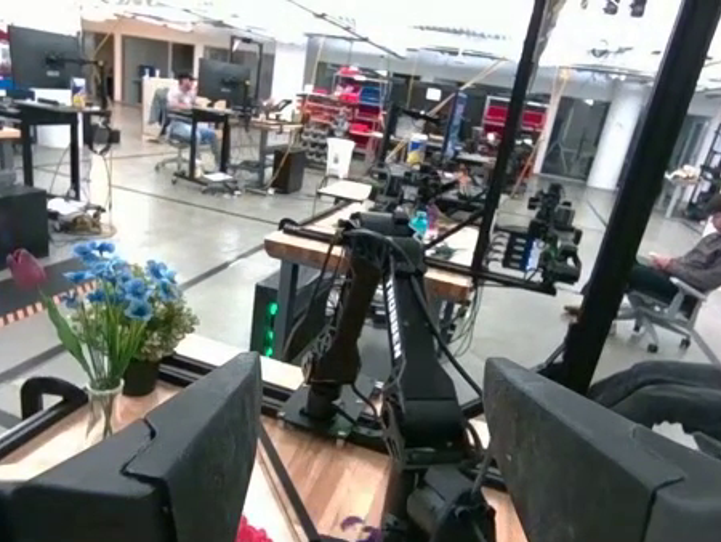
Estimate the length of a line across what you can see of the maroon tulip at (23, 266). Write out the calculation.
Real span: about 4.9 cm
Edge pixels: (13, 252), (36, 285)
Span in pixels = sqrt((36 - 13)^2 + (285 - 252)^2) = 40 px
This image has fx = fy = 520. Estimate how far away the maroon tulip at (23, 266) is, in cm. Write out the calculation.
Depth = focal length * real span / span in pixels = 520 * 4.9 / 40 = 63.7 cm
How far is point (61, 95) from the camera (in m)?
3.888
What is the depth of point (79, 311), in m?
0.682
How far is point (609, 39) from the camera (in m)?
4.830
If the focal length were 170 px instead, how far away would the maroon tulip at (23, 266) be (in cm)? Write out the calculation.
Depth = focal length * real span / span in pixels = 170 * 4.9 / 40 = 20.8 cm
